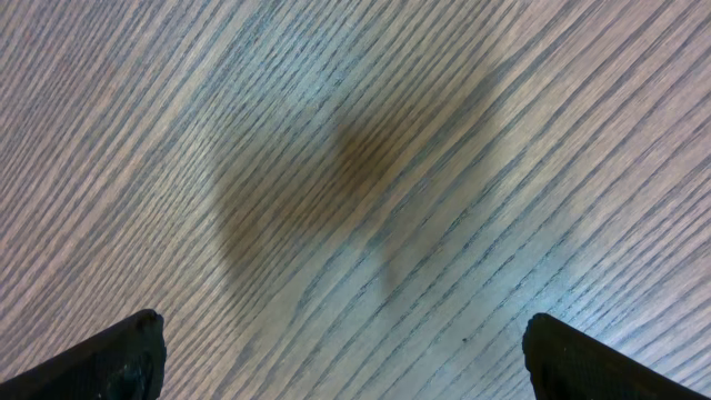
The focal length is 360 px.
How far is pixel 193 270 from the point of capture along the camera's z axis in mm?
164

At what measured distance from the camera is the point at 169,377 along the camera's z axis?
0.581ft

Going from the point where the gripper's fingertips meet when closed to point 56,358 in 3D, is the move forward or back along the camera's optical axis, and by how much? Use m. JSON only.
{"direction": "back", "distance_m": 0.029}

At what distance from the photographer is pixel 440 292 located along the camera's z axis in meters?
0.161

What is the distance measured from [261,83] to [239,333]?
0.114 meters

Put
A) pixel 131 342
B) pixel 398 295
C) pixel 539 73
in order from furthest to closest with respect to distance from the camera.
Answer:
pixel 398 295 > pixel 539 73 > pixel 131 342

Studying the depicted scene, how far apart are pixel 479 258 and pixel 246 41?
0.432ft

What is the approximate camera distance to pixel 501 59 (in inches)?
5.44

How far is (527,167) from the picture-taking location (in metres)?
0.147

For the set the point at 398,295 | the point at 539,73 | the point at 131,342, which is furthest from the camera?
the point at 398,295

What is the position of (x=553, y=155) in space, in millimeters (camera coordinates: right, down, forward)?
(82, -18, 145)

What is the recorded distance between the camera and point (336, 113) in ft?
0.477

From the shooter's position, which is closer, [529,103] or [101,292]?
[529,103]

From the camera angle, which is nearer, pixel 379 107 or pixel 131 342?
pixel 131 342

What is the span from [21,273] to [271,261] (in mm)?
119

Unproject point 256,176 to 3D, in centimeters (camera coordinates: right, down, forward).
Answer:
(-4.1, -1.0, 15.3)

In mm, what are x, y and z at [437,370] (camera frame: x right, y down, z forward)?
(40, 81, 170)

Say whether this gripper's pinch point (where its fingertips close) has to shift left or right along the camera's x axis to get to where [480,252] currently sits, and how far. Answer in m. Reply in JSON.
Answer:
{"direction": "right", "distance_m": 0.056}

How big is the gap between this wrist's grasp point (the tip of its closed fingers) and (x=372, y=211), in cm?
6.7

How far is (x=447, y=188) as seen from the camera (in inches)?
5.92

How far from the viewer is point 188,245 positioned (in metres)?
0.161

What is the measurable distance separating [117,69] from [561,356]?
179mm

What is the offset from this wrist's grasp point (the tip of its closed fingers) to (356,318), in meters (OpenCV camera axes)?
(0.002, 0.020, 0.071)

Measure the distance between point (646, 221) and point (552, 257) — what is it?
0.132ft

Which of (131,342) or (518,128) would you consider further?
(518,128)

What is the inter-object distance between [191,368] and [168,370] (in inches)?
0.48

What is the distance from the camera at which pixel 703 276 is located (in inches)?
6.06
